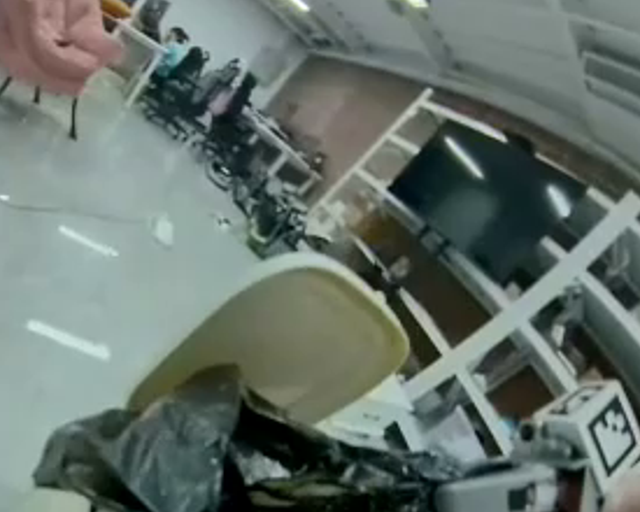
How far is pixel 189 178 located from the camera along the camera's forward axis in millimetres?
2928

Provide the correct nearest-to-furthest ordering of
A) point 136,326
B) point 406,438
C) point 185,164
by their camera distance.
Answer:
point 136,326 → point 406,438 → point 185,164

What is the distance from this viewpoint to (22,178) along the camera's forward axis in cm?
103.3

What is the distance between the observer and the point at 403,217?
117.90 inches

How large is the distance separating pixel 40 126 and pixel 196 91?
8.505 feet

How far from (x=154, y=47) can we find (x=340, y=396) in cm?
395.3

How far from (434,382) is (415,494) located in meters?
1.978

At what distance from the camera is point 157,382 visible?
9.21 inches

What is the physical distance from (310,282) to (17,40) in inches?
72.46

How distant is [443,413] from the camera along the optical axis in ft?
6.985

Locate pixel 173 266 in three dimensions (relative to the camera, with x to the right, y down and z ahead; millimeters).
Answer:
(-619, 26, 1452)

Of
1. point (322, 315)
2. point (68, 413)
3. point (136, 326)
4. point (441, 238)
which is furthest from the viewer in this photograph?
point (441, 238)

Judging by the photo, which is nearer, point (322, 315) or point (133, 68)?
point (322, 315)

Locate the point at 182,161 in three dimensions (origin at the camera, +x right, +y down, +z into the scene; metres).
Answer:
(-1.233, -0.953, 3.265)

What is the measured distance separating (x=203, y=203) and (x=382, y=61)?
13.208 feet

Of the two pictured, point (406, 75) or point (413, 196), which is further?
point (406, 75)

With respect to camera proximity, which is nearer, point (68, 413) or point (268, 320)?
point (268, 320)

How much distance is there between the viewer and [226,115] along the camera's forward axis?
14.320 feet

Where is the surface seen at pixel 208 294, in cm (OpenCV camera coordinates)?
(-48.3, 16.0, 151.9)

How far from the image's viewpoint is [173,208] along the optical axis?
6.667ft

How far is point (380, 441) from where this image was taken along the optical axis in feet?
6.595

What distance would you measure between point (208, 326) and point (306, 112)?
616.5 cm

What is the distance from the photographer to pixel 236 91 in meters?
4.227
